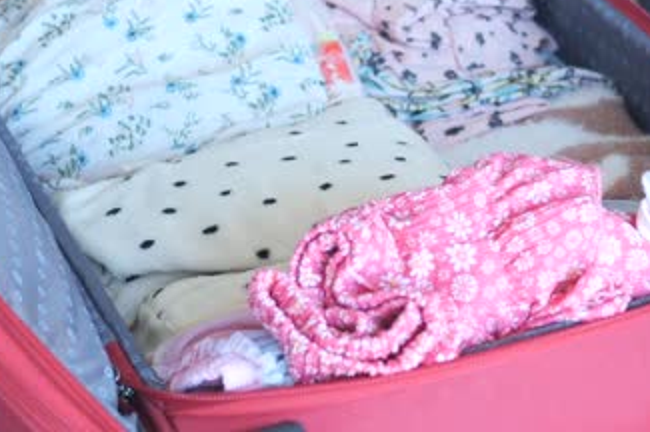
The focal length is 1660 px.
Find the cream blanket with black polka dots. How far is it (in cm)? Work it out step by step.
Pixel: (249, 195)
Edges: (81, 243), (425, 143)
Size in pixels = sqrt((425 - 81)^2 + (243 - 143)^2) = 358 px
Physical size ≈ 22.7 cm
Depth = focal length * physical size / size in pixels = 1660 * 22.7 / 358 = 105.3 cm
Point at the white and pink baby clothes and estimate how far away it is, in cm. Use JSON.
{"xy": [459, 271], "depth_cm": 86.1}
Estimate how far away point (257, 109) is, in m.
1.16
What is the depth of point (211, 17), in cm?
119.9
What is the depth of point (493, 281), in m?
0.86
